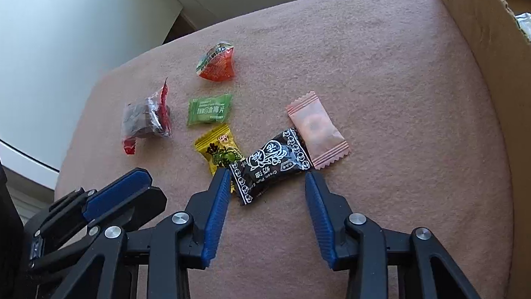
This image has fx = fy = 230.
In the wrist camera image, does the pink candy seen at (318,133) need to be moved right or left to be at the orange-red jelly cup?
Answer: left
Which horizontal direction in the frame leads the green candy seen at (209,109) to the pink candy seen at (318,133)?
Answer: right
Check this for me: is the pink candy seen at (318,133) narrower than 3 cm?
Answer: yes
